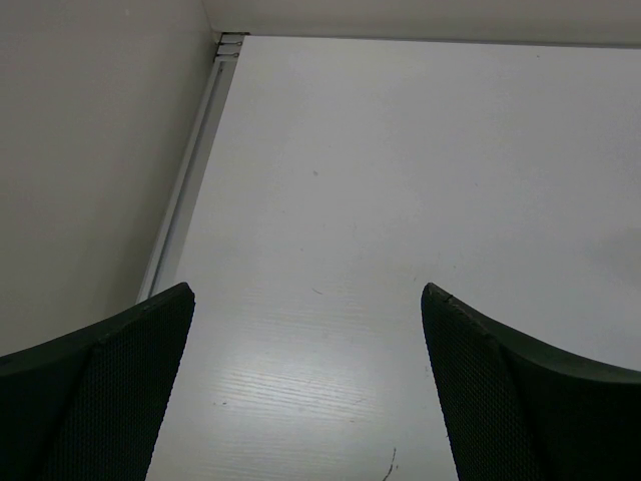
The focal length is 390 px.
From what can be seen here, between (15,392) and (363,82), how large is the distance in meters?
0.622

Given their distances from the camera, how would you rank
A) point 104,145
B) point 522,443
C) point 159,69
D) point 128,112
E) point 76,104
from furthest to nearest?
point 159,69 > point 128,112 > point 104,145 > point 76,104 > point 522,443

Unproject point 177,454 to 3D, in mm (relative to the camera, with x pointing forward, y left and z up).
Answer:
(390, 143, -210)

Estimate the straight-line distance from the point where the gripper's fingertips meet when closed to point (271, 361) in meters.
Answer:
0.302

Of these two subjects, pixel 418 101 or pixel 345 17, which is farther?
pixel 345 17

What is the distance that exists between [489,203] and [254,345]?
0.339 meters

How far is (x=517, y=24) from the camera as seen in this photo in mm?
632

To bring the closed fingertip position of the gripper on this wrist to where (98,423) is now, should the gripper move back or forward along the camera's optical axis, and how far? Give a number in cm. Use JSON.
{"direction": "back", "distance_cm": 6.4}

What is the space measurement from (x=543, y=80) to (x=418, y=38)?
0.212 m

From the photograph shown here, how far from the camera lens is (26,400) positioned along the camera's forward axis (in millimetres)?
65

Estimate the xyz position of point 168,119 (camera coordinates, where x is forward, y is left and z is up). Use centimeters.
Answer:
(57.2, 22.2, 18.2)

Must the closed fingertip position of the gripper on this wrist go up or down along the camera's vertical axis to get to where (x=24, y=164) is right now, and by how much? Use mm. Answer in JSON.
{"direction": "up", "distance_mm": 85}

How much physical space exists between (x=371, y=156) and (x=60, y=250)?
38.5cm

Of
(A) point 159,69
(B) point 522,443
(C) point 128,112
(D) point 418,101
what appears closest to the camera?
(B) point 522,443

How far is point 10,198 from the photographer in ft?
1.059

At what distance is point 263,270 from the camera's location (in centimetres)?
47.5

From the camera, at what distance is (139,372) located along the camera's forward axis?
10.5cm

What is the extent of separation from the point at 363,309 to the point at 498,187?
245 millimetres

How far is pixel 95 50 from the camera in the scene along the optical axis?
40.9 centimetres

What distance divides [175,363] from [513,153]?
537mm

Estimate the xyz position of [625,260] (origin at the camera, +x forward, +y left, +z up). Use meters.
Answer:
(0.460, -0.361, -0.018)

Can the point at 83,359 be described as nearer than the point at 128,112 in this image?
Yes

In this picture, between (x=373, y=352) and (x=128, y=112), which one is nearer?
(x=373, y=352)

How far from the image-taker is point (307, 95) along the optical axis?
0.601m

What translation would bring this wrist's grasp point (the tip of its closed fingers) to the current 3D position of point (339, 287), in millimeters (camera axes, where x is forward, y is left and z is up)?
(312, -28, -33)

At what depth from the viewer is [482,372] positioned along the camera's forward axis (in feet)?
0.299

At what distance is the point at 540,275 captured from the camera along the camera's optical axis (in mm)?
457
